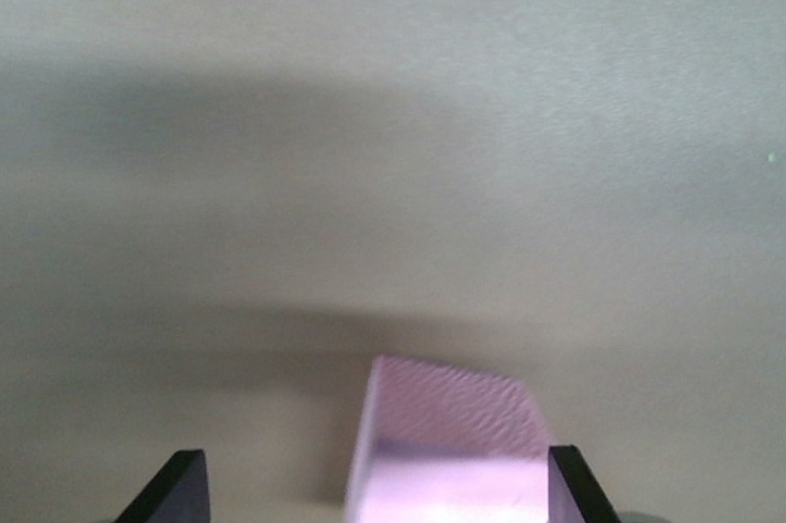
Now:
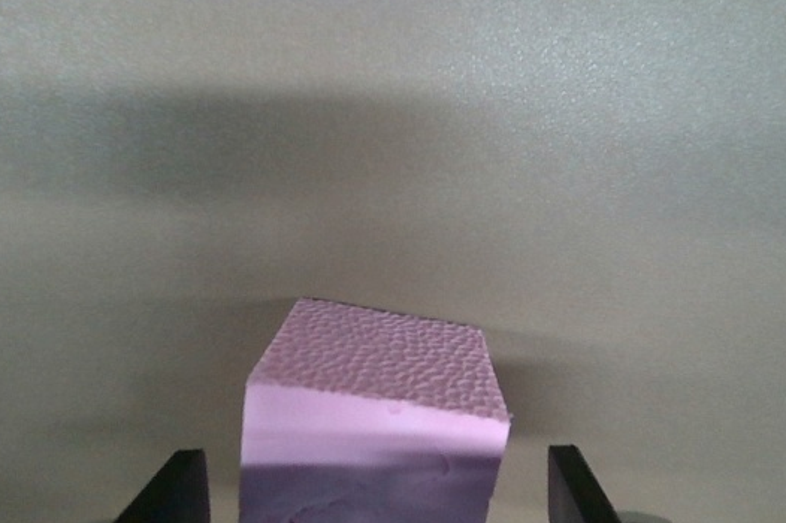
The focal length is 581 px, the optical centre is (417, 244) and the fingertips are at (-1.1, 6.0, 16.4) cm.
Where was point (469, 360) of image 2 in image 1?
[520, 413]
